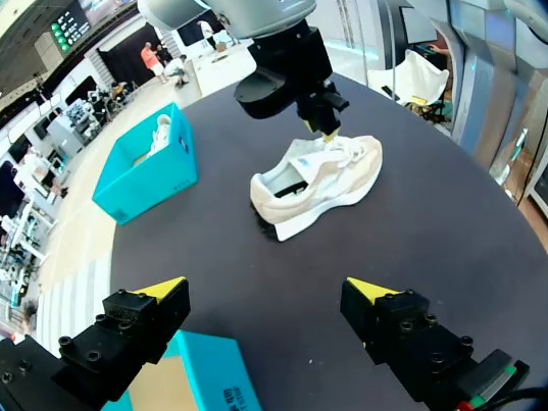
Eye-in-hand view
The camera's distance to the surface at (x=81, y=227) comes out to 213.1 centimetres.
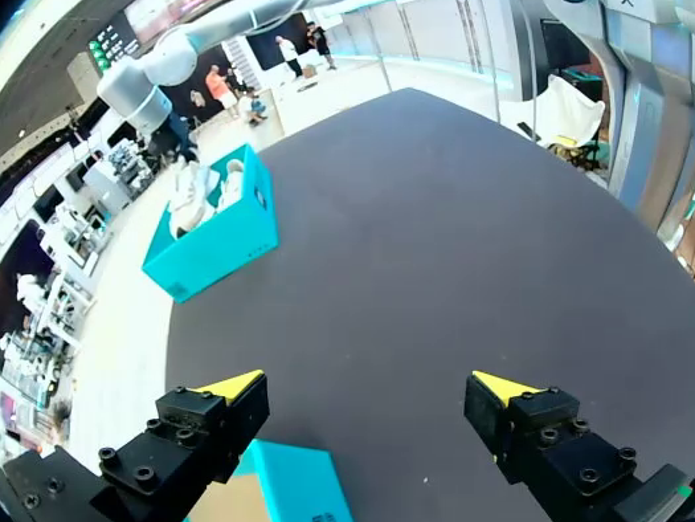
The camera's distance to the surface at (x=478, y=81) comes out to 282.3 centimetres.
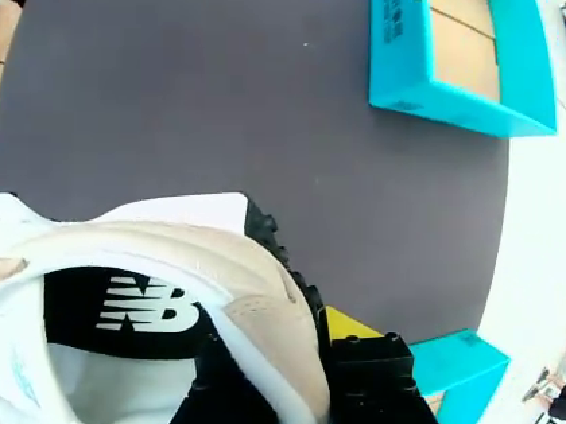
The camera's distance to the surface at (x=390, y=166) comes out to 39.2 centimetres.
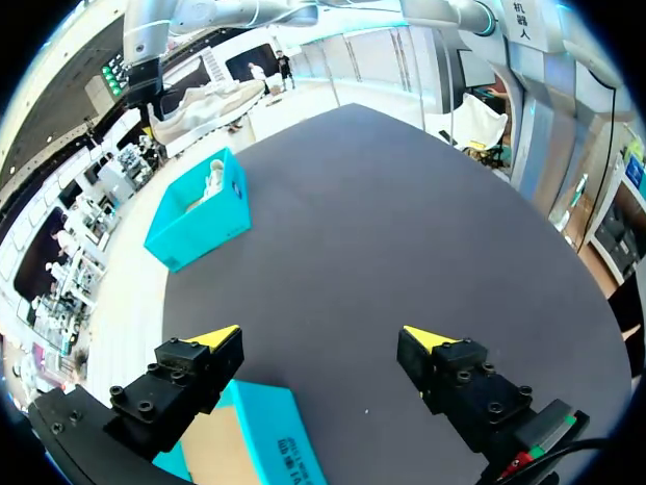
The camera's distance to the surface at (x=335, y=359) comes out to 30.5 centimetres.
